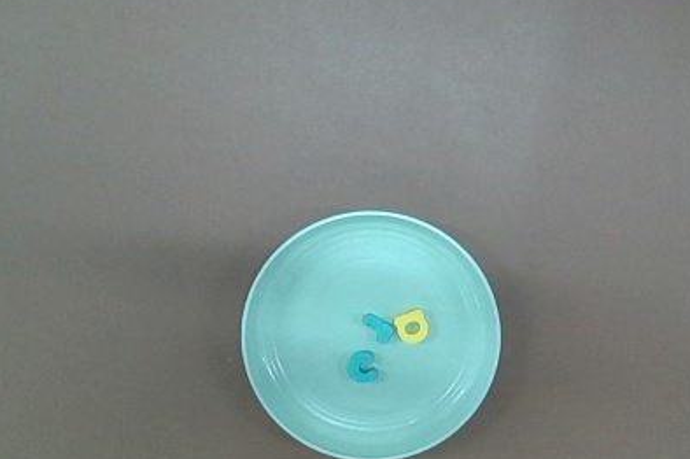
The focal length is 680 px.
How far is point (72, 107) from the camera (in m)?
0.51
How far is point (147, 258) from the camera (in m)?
0.53
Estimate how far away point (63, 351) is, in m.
0.54
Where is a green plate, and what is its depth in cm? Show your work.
Pixel: (358, 265)
Edge pixels: (242, 337), (499, 337)
Size in pixels = 499 - 242 = 257 px
Actual size ≈ 19.7 cm
Distance from the camera = focal length * actual size / size in pixels = 680 * 19.7 / 257 = 52.1 cm
